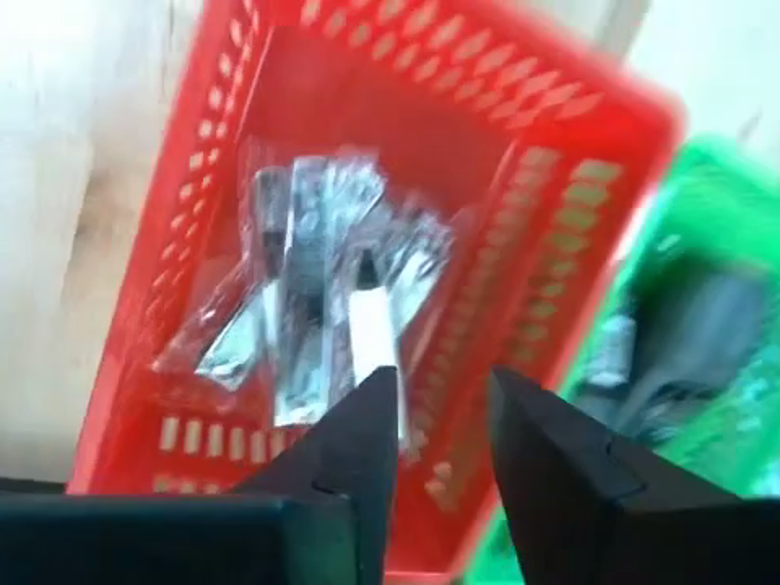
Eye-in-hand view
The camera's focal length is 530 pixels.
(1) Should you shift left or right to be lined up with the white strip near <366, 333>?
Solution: left
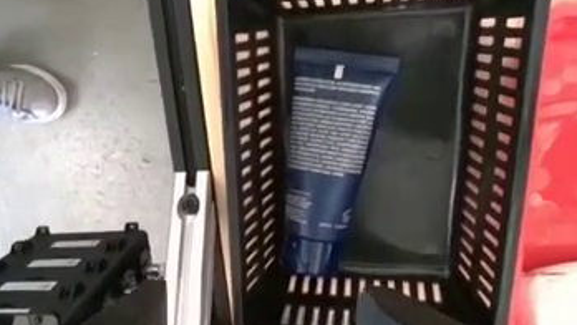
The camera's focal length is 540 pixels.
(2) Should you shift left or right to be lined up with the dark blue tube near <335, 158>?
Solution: right
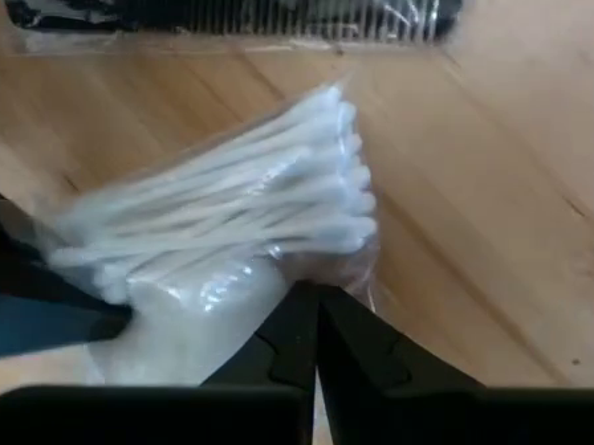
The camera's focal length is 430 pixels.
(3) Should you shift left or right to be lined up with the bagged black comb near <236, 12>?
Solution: left
